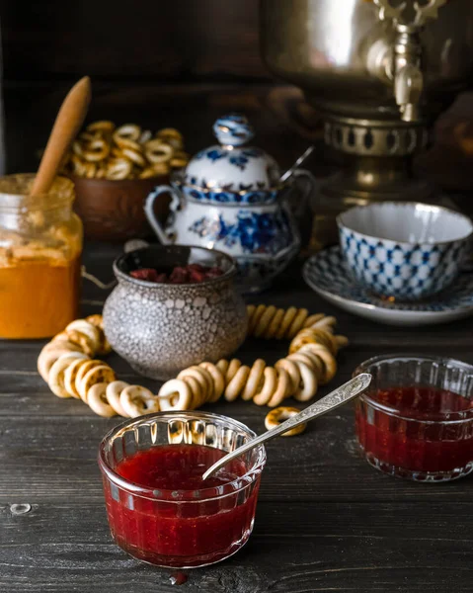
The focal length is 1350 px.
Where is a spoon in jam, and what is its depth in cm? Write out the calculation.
Location: (301, 418)
Edges: (202, 475), (370, 377)
Size in pixels = sqrt((370 - 202)^2 + (475 - 377)^2) = 194 px
Real size ≈ 11.7 cm
Depth = focal length * real size / size in pixels = 1350 * 11.7 / 194 = 81.4 cm
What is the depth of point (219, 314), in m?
0.94
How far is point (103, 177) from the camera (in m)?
1.20
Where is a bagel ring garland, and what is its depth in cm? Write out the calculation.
Location: (203, 377)
Edges: (43, 377), (334, 359)
Size in pixels = sqrt((334 - 43)^2 + (377 - 359)^2) = 292 px
Real size ≈ 20.1 cm
Depth = focal length * real size / size in pixels = 1350 * 20.1 / 292 = 92.9 cm
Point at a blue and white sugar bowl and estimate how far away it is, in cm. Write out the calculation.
Location: (234, 206)
Edges: (198, 152), (279, 271)
Size in pixels = sqrt((279 - 198)^2 + (271 - 152)^2) = 144 px
Real size ≈ 11.8 cm
Depth = focal length * real size / size in pixels = 1350 * 11.8 / 144 = 110.6 cm
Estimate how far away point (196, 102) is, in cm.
138.2
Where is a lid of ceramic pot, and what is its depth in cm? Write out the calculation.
Location: (233, 160)
Edges: (194, 157), (278, 167)
Size in pixels = sqrt((278 - 194)^2 + (167 - 157)^2) = 85 px
Real size ≈ 7.0 cm
Depth = focal length * real size / size in pixels = 1350 * 7.0 / 85 = 111.2 cm
